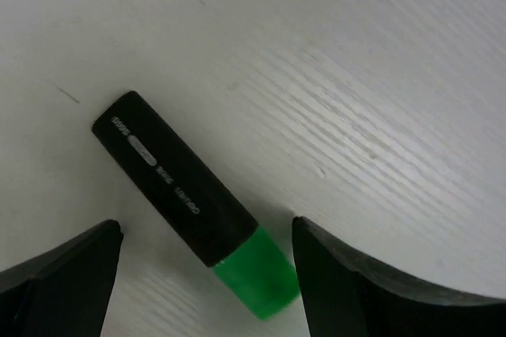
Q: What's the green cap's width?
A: 31mm.
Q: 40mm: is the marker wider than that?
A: No.
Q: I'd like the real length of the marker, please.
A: 103mm.
